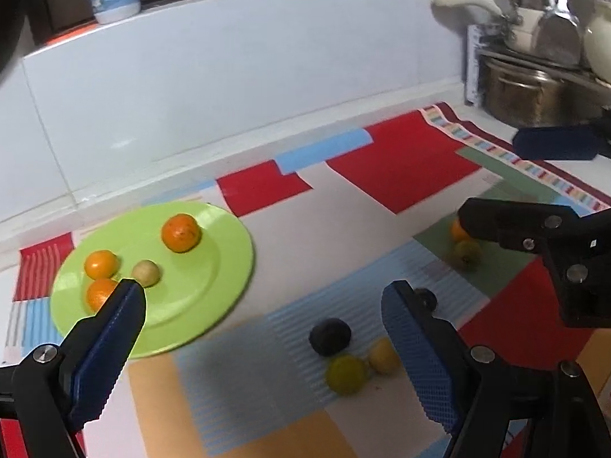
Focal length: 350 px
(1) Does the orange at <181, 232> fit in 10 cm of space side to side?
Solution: Yes.
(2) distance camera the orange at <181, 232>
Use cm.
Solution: 34 cm.
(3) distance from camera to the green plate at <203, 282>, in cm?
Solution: 31 cm.
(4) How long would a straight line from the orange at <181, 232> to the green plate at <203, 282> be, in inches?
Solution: 2 in.
